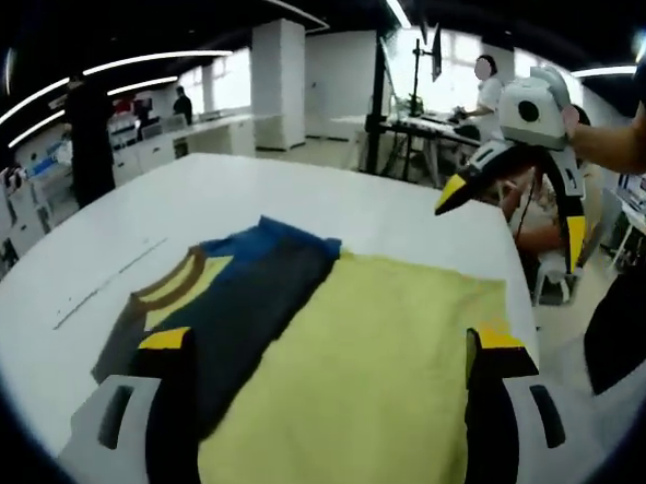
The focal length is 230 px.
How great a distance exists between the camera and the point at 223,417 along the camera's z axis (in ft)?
0.43

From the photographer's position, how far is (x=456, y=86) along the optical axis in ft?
9.82

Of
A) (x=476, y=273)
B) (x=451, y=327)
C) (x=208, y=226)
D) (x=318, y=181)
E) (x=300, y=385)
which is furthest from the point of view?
(x=318, y=181)

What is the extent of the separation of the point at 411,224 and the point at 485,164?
195 mm

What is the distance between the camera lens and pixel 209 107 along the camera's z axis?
4.78 metres

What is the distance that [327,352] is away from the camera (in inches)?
7.61

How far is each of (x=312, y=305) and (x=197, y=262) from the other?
0.17m

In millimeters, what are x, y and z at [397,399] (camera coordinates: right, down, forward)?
(59, 130, 151)

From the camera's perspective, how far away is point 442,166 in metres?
1.88

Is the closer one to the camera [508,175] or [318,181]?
[508,175]

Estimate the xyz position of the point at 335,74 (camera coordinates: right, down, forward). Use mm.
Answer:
(225, -3462, 3911)

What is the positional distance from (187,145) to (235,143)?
1.05 metres

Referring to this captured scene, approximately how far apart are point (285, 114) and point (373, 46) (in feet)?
7.62

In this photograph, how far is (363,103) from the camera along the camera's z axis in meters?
4.04

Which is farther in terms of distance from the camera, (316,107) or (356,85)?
(316,107)

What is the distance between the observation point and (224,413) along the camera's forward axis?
0.446 feet

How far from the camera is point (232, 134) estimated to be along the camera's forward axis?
249.4 centimetres
